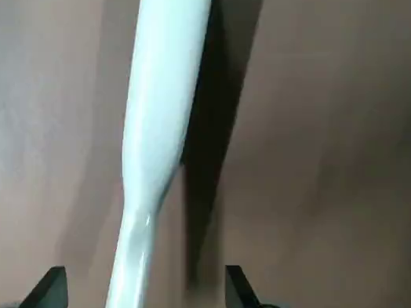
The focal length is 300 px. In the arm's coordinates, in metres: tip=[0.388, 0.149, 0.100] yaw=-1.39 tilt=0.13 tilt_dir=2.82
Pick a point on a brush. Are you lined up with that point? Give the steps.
Brush: at (166, 93)
Where the gripper would land: (154, 244)
Gap right in the image ≈ 0.007 m
Gap up in the image ≈ 0.089 m
Image right, in the arm's axes = (cos(yaw), sin(yaw)) = (cos(-1.39), sin(-1.39)) = (0.180, -0.984)
Image up, in the arm's axes = (-sin(yaw), cos(yaw)) = (0.984, 0.180)
Move = gap right * image right + gap up * image up = 0.007 * (0.180, -0.984) + 0.089 * (0.984, 0.180) = (0.089, 0.009) m
New position = tip + move = (0.388, 0.149) + (0.089, 0.009) = (0.477, 0.158) m
Distance to move = sqrt(0.089^2 + 0.009^2) = 0.089 m
Lined up (within 0.02 m)? 0.089 >= 0.02, so no
